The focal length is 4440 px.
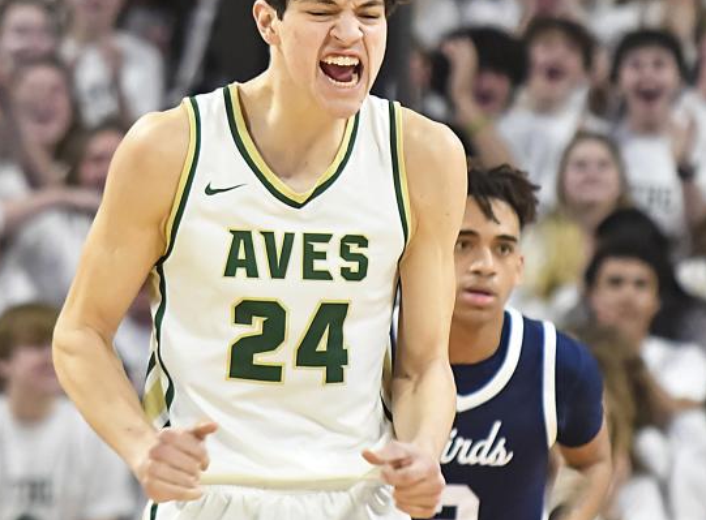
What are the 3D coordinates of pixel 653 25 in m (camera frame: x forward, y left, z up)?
(20.08, -1.36, 1.06)

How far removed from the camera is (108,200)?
8609 mm

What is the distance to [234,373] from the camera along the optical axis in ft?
28.3

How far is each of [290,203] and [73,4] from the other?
11.5 m

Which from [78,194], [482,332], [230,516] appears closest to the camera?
[230,516]

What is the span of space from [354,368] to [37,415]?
6.79 meters

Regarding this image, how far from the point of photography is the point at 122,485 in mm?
15226

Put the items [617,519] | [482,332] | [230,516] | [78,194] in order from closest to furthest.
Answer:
[230,516] → [482,332] → [617,519] → [78,194]

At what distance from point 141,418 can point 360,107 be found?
81 cm

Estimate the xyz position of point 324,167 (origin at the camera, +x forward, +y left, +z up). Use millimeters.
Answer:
(8776, 57, 183)

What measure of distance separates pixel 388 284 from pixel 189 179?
0.45 m

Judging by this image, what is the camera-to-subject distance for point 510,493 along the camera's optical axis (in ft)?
34.3

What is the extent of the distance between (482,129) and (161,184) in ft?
32.4

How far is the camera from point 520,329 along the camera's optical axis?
10719mm

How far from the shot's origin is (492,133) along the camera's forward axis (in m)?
18.5

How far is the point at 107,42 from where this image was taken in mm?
19996

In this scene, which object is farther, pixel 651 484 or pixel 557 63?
pixel 557 63

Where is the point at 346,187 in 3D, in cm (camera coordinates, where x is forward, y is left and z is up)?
(872, 1, 14)

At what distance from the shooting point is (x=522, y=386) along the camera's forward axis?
10.6 metres

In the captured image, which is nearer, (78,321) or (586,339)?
(78,321)

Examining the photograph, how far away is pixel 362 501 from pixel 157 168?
0.77 meters

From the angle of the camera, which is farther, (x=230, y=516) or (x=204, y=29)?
(x=204, y=29)

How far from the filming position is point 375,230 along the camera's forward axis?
28.5ft
